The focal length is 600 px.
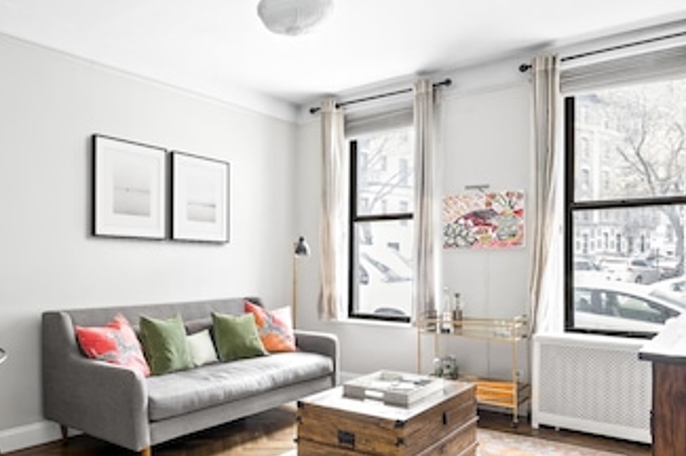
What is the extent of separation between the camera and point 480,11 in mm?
4138

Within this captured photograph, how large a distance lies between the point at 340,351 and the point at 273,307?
0.76 meters

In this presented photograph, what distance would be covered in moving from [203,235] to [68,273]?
132 centimetres

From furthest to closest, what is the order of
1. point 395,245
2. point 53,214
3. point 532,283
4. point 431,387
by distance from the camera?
point 395,245, point 532,283, point 53,214, point 431,387

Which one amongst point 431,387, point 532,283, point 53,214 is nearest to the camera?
point 431,387

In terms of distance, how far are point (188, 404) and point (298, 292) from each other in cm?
266

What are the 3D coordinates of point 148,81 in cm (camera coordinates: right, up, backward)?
(-149, 111, -445)

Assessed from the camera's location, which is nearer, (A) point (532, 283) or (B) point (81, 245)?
(B) point (81, 245)

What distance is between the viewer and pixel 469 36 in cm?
456

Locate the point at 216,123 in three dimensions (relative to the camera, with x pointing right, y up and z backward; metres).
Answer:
(-1.11, 0.88, -5.10)

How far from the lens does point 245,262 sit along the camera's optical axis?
539 cm

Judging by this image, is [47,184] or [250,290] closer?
[47,184]

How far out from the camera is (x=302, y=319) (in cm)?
591

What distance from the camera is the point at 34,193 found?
357cm

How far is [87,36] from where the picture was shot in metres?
3.94

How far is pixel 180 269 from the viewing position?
468 cm

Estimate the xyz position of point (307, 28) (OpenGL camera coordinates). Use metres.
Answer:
(-0.19, 0.92, -2.92)

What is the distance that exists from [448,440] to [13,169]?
117 inches

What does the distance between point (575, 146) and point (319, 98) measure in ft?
7.33

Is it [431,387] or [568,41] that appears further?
[568,41]

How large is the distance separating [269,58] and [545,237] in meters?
2.42

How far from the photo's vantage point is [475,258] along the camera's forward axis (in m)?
5.12

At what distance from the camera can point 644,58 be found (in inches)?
184
